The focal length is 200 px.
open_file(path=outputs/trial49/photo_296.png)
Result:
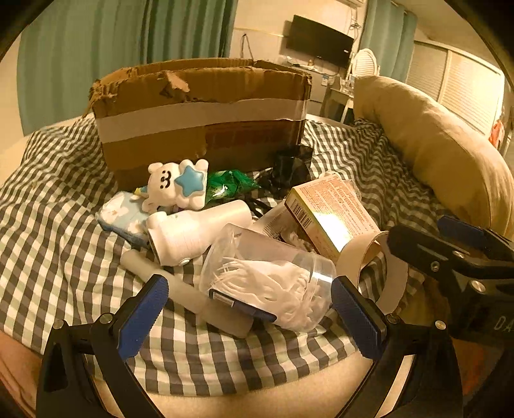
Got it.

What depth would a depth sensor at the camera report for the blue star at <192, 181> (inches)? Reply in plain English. Measured from the camera, the blue star at <192, 181> is 6.9 inches away.
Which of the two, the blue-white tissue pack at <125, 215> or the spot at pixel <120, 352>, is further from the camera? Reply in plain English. Of the blue-white tissue pack at <125, 215> and the spot at pixel <120, 352>, the one farther from the camera is the blue-white tissue pack at <125, 215>.
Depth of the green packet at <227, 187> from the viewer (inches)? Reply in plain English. The depth of the green packet at <227, 187> is 8.5 inches.
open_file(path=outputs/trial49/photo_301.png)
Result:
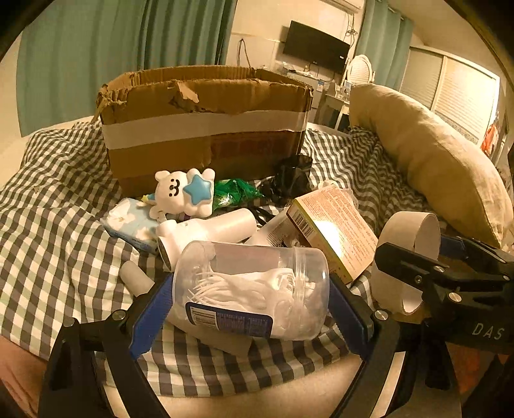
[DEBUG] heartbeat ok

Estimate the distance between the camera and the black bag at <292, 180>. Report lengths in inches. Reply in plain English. The range from the camera to the black bag at <292, 180> is 9.7 inches.
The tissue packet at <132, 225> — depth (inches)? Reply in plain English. Relative to the camera, the tissue packet at <132, 225> sits at a depth of 6.9 inches.
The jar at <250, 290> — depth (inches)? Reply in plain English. The distance between the lens and the jar at <250, 290> is 3.8 inches.
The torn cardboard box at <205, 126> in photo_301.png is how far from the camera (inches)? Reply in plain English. The torn cardboard box at <205, 126> in photo_301.png has a depth from the camera of 7.5 inches.
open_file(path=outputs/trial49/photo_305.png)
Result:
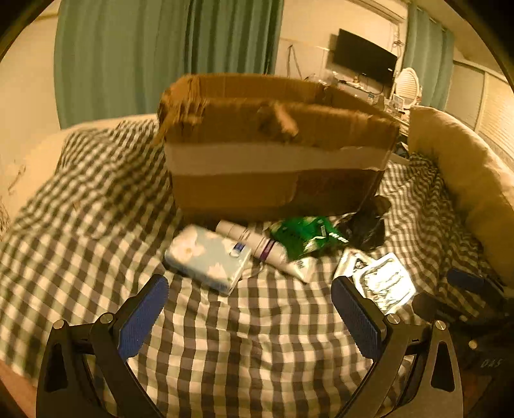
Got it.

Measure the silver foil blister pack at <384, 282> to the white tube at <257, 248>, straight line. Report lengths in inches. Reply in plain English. The white tube at <257, 248> lies at a distance from the silver foil blister pack at <384, 282> of about 6.1 inches.
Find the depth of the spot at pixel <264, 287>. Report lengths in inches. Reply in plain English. The distance from the camera to the spot at pixel <264, 287> comes out to 7.0 inches.
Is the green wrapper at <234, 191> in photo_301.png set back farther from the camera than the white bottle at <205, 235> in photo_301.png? yep
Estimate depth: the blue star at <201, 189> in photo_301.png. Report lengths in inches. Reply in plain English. The camera sees the blue star at <201, 189> in photo_301.png at a depth of 7.2 inches.
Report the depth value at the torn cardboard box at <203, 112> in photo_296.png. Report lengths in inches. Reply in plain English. The estimated depth of the torn cardboard box at <203, 112> in photo_296.png from the camera is 7.1 inches.
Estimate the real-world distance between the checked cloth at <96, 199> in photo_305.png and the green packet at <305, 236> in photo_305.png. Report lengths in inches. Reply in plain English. Straight-line distance, the checked cloth at <96, 199> in photo_305.png to the green packet at <305, 236> in photo_305.png: 9.3 inches.
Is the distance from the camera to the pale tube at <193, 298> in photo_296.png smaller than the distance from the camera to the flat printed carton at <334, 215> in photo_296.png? yep
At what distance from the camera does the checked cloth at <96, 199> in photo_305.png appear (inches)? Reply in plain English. The camera sees the checked cloth at <96, 199> in photo_305.png at a depth of 6.9 inches.
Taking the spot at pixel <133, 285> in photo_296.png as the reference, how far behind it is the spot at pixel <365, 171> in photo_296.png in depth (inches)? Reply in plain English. The spot at pixel <365, 171> in photo_296.png is farther from the camera than the spot at pixel <133, 285> in photo_296.png by 7.0 inches.
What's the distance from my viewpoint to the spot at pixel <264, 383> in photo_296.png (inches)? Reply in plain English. The distance between the lens and the spot at pixel <264, 383> in photo_296.png is 4.1 inches.
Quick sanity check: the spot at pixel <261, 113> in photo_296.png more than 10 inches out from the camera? nope
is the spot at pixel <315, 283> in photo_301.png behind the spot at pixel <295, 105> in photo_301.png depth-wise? nope
